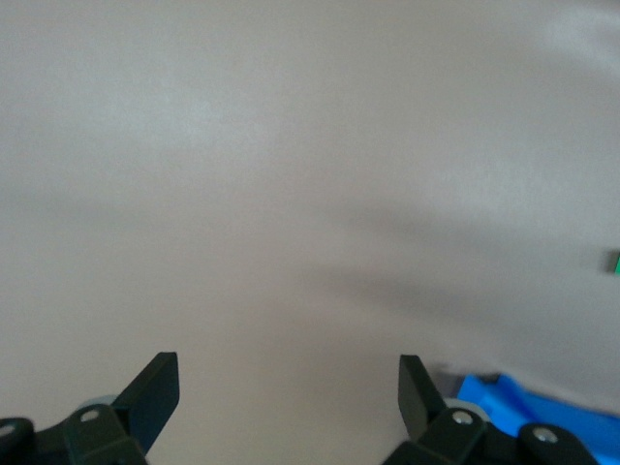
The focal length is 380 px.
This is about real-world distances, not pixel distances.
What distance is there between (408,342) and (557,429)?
44.5 centimetres

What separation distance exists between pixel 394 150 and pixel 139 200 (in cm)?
33.6

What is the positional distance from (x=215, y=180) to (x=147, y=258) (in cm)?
13.9

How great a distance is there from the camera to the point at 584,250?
1.671 feet

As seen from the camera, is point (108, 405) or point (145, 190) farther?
point (145, 190)

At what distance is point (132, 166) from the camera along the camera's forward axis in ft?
1.564

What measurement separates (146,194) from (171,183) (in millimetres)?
36

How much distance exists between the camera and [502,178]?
0.488 m

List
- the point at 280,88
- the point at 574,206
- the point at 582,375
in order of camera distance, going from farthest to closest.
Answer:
the point at 582,375 > the point at 574,206 > the point at 280,88

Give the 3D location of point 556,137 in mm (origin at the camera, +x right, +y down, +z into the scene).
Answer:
(314, -129, 480)

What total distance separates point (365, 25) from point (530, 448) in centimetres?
47.5

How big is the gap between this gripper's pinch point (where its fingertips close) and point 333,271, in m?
0.344

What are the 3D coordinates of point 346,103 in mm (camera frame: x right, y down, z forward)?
(42, -166, 467)

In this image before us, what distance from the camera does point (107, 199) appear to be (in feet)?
1.587

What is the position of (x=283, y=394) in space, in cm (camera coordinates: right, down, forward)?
(-4.2, 22.6, 53.6)

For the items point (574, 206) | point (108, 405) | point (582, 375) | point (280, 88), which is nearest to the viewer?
point (108, 405)

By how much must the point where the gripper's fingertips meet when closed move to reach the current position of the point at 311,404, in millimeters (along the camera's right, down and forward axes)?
(8, 180, 375)

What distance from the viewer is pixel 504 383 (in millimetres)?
525

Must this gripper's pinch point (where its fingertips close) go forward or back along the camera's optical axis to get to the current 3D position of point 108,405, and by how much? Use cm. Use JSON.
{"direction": "back", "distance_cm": 5.2}

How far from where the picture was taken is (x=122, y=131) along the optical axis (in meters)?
0.469

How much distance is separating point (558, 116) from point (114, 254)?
60.4 centimetres

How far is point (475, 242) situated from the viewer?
50.2cm

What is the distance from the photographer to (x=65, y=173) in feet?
1.566

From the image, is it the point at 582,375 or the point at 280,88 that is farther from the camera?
the point at 582,375

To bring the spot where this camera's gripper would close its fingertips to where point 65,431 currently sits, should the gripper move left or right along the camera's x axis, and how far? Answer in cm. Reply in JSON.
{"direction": "left", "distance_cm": 5.6}

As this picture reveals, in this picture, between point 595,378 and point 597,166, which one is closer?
point 597,166

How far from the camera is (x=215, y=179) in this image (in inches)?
18.94
